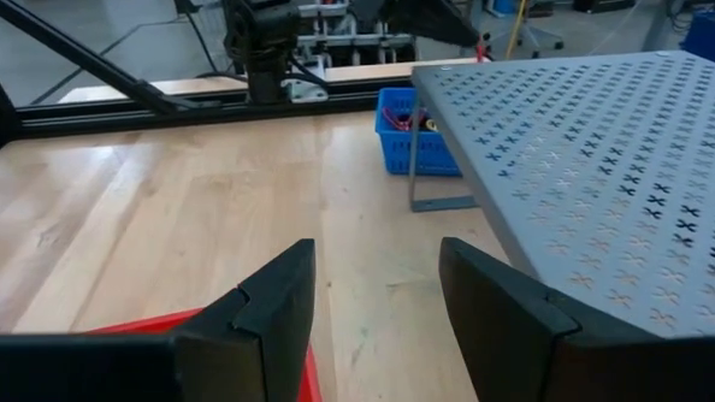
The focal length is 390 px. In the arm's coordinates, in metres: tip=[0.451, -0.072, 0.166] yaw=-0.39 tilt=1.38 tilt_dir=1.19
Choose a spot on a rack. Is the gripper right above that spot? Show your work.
Rack: at (578, 149)
Where the gripper would land: below the picture
Error right in the picture ≈ 0.110 m
Error up in the picture ≈ 0.095 m
Picture right, in the arm's axes = (cos(yaw), sin(yaw)) = (cos(-0.39), sin(-0.39)) = (0.925, -0.380)
Picture up, in the arm's axes = (-sin(yaw), cos(yaw)) = (0.380, 0.925)
Move = error right · picture right + error up · picture up = 0.110 · (0.925, -0.380) + 0.095 · (0.380, 0.925) = (0.138, 0.046) m
New position = tip + move = (0.451, -0.072) + (0.138, 0.046) = (0.589, -0.026) m
Length of the move = √(0.138² + 0.046²) = 0.145 m
Lined up (within 0.02 m)? 0.145 ≥ 0.02, so no
